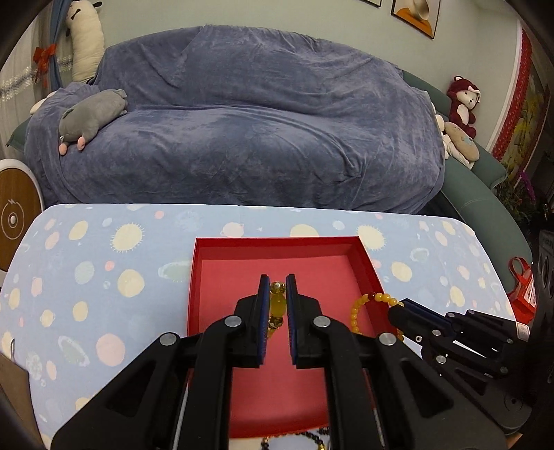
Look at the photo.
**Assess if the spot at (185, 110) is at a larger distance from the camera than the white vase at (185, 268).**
I can't answer that: there isn't a white vase in the photo.

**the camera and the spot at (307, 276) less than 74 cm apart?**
Yep

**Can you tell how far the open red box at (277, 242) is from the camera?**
29.6 cm.

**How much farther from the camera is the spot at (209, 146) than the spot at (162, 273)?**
42.7 cm farther.

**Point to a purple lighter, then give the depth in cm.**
The camera can't see the purple lighter from here.

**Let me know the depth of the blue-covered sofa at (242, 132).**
Estimated at 74.6 cm.

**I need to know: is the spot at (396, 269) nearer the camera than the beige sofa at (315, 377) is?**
I can't tell, because I don't see any beige sofa.

